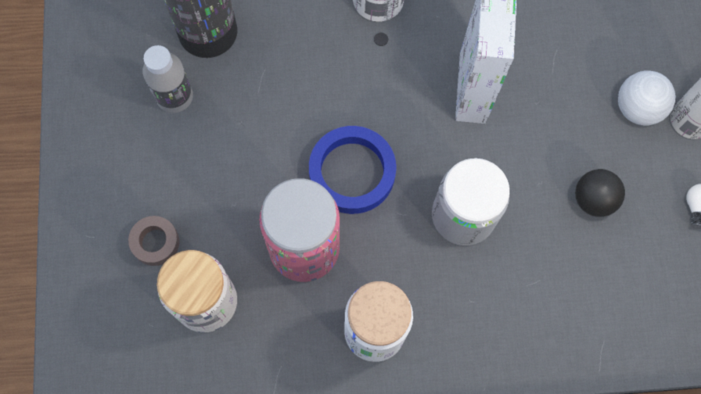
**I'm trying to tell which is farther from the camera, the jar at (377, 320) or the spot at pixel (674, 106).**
the spot at pixel (674, 106)

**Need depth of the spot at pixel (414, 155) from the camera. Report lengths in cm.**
about 106.6 cm

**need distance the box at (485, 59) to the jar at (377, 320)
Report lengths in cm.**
about 29.5 cm

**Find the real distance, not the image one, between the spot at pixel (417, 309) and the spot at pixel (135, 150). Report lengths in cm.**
about 39.3 cm

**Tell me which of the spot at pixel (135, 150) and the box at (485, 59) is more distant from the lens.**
the spot at pixel (135, 150)

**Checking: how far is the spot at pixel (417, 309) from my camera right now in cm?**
about 101.1 cm

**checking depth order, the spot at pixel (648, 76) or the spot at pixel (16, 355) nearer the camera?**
the spot at pixel (648, 76)

